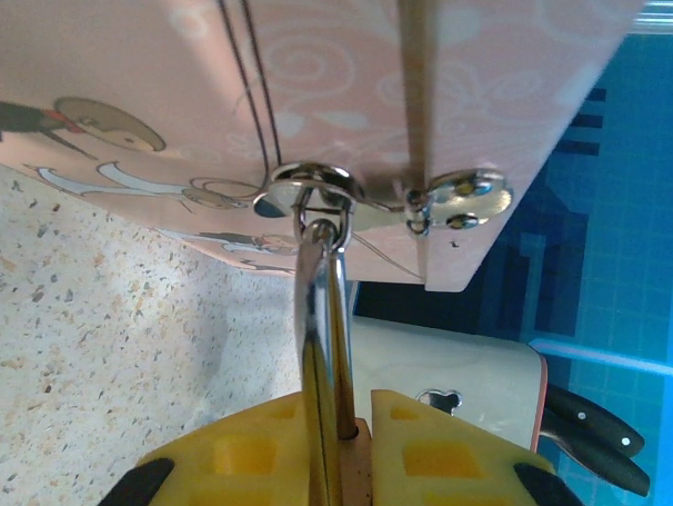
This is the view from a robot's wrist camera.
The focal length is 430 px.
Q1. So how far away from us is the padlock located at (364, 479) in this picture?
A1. 69mm.

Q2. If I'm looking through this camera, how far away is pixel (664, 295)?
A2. 569mm.

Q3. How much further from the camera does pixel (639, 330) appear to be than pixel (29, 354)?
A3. 459mm.

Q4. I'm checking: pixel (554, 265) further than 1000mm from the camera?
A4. No.

